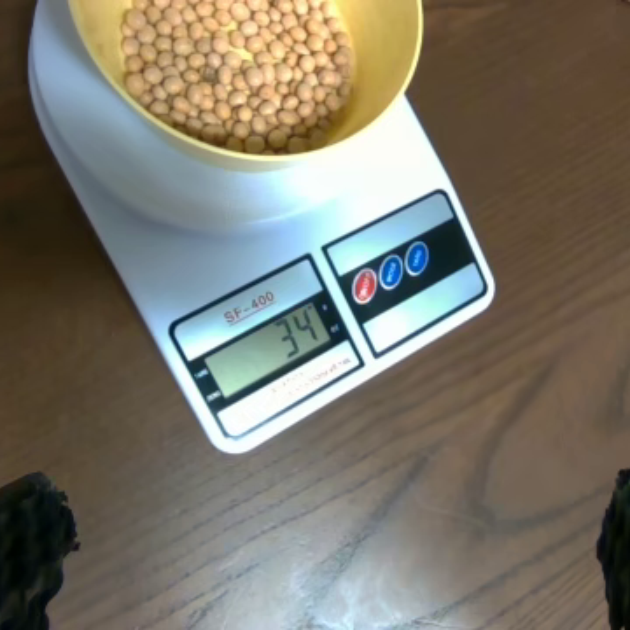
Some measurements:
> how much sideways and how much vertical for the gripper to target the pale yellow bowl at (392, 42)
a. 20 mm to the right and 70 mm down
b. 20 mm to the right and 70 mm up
b
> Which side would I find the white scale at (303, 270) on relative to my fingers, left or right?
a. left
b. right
a
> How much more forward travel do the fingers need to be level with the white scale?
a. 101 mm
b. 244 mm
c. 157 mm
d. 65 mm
c
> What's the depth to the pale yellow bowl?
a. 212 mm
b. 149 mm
a
